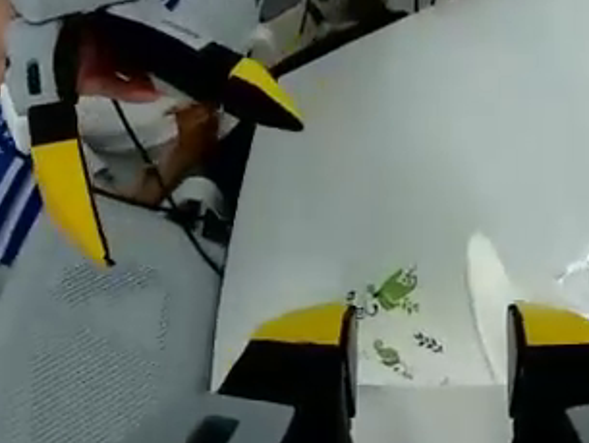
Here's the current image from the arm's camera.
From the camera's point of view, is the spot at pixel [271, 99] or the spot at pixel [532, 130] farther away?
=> the spot at pixel [532, 130]
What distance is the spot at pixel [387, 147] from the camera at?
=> 316mm
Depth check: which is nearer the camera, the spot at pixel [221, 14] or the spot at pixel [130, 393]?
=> the spot at pixel [130, 393]
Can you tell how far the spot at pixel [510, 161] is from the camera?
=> 235mm
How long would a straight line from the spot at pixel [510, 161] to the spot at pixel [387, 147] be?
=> 106mm
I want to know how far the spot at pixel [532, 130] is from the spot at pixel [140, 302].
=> 325mm
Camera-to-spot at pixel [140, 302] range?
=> 315mm
